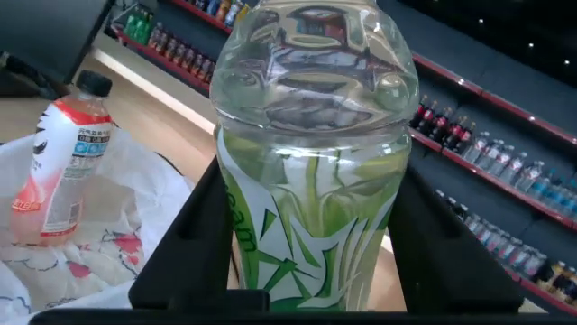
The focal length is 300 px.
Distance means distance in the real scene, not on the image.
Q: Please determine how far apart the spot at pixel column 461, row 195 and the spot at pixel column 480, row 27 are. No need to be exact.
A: 103 cm
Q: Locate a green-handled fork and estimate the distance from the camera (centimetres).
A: not in view
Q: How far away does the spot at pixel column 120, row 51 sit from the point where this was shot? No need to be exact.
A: 60 cm
